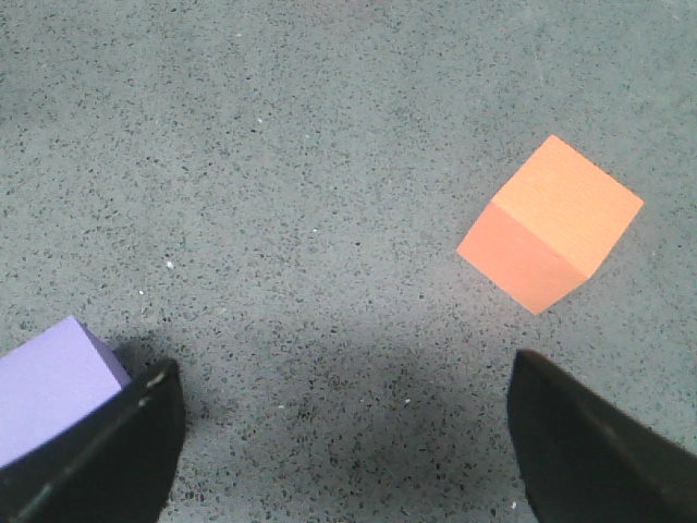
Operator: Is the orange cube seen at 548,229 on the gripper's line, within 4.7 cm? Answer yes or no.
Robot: no
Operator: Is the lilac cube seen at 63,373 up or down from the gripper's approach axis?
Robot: Move down.
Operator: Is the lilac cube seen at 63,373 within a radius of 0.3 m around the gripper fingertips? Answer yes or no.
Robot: yes
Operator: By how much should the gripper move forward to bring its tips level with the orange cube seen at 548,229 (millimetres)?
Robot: It's 157 mm.
